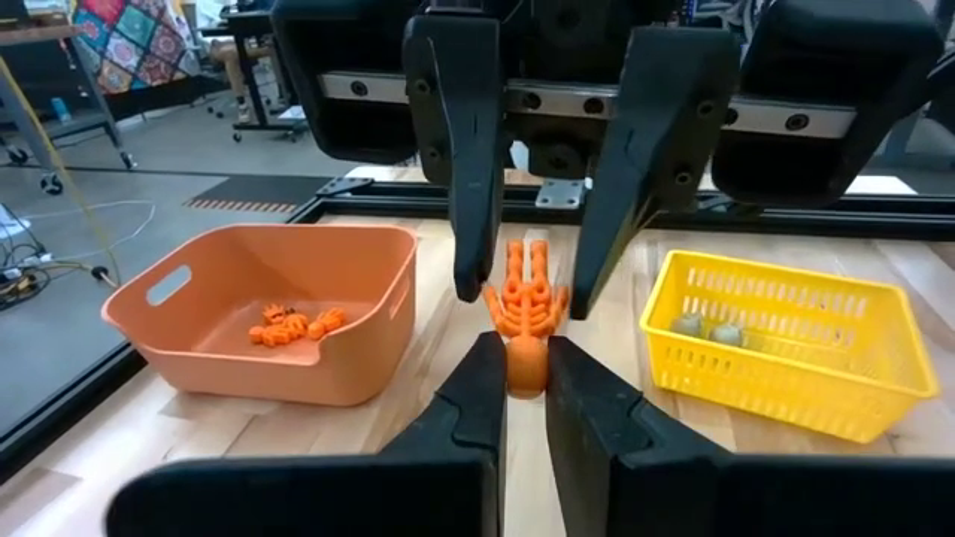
Operator: Write the position of the small orange skeleton trinket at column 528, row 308 relative to the camera as x, y, z, in cm, using the axes x right, y down, z forward.
Robot: 1.0, 0.8, 10.6
